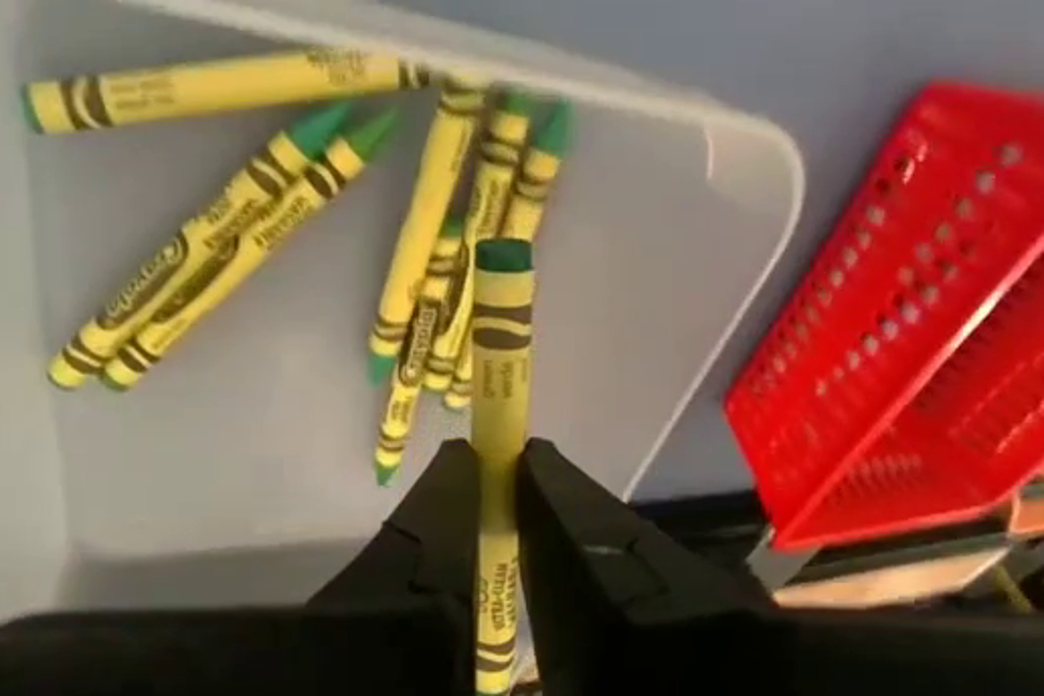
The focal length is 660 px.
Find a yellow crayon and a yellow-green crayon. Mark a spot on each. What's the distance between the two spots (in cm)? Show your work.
Yellow crayon: at (146, 94), depth ≈ 11.8 cm
Yellow-green crayon: at (357, 144), depth ≈ 13.5 cm
Gap across the image ≈ 3.6 cm
Depth gap = 13.5 - 11.8 = 1.7 cm
Straight-line distance = sqrt(gap across the image^2 + depth gap^2) = sqrt(3.6^2 + 1.7^2) = 4.0 cm
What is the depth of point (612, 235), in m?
0.180
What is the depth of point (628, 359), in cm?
21.4
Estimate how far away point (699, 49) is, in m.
0.151
